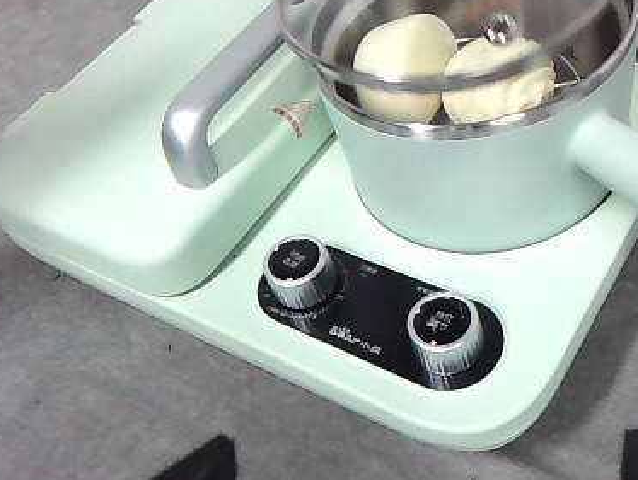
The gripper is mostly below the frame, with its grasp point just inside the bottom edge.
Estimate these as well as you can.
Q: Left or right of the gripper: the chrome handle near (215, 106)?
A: Should be left.
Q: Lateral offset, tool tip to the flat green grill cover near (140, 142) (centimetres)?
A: Maybe 15.6 cm to the left.
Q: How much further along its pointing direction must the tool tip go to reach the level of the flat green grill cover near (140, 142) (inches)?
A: Something like 12.5 in.
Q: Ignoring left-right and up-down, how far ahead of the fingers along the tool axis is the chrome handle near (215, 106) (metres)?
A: About 0.285 m along the axis.
